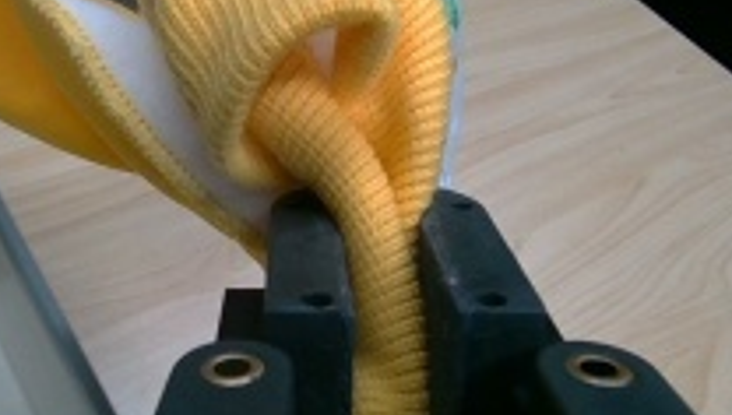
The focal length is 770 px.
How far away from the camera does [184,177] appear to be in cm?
11.5

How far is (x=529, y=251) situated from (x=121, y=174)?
0.717 ft

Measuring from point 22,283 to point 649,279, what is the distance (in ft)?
1.071

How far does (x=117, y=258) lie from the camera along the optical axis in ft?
1.143

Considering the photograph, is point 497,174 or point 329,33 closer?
point 329,33

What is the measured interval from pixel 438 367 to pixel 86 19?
0.225 ft

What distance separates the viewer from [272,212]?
0.102 metres

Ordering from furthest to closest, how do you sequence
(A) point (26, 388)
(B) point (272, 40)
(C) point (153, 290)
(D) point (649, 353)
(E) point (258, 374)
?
(D) point (649, 353) > (C) point (153, 290) > (A) point (26, 388) > (B) point (272, 40) > (E) point (258, 374)

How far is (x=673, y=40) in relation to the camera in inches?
23.54

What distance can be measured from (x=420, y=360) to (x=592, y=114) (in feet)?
1.471

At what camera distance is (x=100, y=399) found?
0.215 meters

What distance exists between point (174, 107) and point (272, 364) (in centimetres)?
5.3

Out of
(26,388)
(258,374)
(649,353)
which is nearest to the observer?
(258,374)

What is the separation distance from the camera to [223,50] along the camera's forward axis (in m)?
0.092

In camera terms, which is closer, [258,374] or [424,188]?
[258,374]

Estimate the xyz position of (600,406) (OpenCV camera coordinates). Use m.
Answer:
(0.020, 0.017, 0.067)

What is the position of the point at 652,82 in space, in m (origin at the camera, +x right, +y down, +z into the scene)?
(0.199, -0.087, 0.553)

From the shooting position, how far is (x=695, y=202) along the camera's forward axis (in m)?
0.483

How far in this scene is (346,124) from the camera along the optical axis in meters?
0.100

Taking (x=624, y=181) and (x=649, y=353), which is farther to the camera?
(x=624, y=181)

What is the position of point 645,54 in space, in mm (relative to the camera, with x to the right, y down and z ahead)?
(202, -112, 575)

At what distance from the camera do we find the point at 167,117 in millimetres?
110

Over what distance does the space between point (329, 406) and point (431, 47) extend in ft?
0.163
